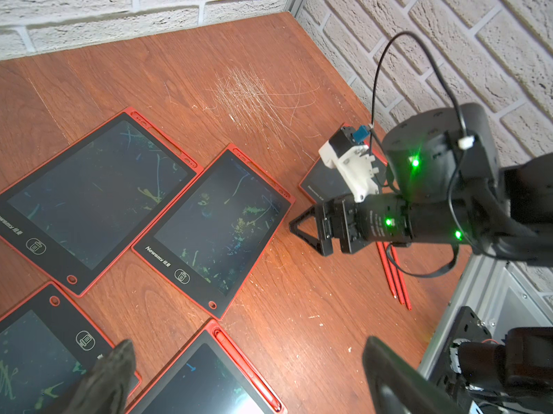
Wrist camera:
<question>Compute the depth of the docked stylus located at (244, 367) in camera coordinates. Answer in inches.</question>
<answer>11.1</answer>
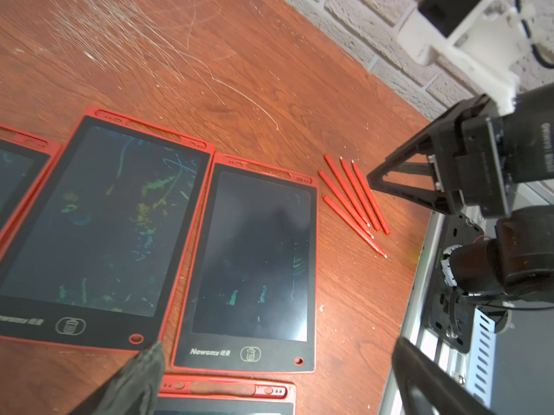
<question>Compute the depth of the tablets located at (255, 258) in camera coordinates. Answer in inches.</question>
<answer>10.3</answer>
